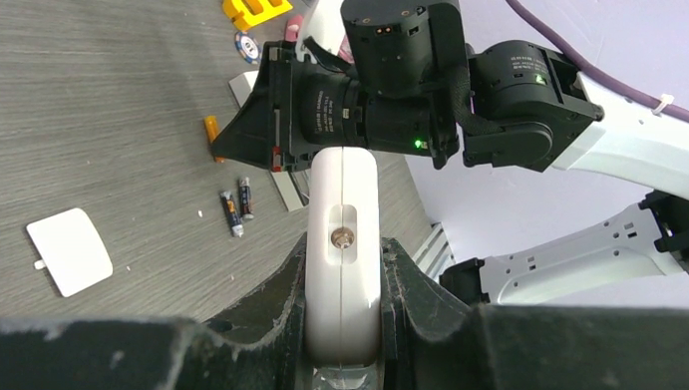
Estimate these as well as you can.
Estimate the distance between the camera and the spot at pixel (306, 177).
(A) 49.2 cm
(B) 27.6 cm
A

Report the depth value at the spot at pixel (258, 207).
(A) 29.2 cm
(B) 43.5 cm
B

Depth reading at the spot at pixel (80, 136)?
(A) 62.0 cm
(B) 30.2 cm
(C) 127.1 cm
B

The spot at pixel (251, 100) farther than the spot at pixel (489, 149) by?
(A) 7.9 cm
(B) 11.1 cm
A

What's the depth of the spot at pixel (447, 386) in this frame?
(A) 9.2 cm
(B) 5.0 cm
B

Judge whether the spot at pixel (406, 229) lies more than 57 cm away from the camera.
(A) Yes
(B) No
A

